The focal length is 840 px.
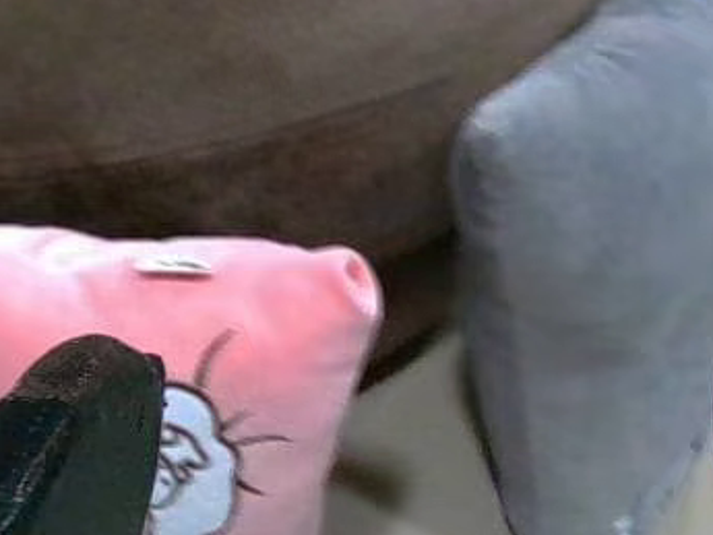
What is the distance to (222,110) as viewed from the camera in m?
0.39

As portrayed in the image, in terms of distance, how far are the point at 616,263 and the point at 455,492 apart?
287 millimetres

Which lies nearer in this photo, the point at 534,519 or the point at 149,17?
the point at 149,17

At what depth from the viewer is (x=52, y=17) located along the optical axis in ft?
1.21

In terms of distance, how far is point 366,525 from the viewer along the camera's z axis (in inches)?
24.45

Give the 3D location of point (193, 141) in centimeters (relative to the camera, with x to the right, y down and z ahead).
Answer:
(-7.5, -5.7, 38.8)

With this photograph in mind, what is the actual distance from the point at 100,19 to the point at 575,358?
0.979 feet

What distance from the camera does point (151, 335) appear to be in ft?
1.06

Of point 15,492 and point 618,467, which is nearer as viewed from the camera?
point 15,492

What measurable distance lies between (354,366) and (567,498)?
25.6 cm

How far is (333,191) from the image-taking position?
1.471 ft

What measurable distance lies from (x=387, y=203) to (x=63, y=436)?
1.353 feet

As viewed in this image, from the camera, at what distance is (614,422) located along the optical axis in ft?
1.64

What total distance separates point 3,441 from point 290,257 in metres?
0.27

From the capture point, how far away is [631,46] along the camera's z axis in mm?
425

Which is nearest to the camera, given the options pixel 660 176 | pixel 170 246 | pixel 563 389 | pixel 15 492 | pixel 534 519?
pixel 15 492

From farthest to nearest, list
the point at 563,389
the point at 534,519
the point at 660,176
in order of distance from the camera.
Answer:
the point at 534,519 > the point at 563,389 > the point at 660,176

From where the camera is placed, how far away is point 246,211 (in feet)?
1.40

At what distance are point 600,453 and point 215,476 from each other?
27.6cm

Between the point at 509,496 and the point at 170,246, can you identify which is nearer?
the point at 170,246

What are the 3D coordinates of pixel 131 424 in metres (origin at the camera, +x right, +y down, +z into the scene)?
(-0.025, 0.017, 0.092)

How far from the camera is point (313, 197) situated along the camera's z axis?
0.44 metres

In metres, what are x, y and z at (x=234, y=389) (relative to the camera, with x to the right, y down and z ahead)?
(-0.048, 0.048, 0.326)
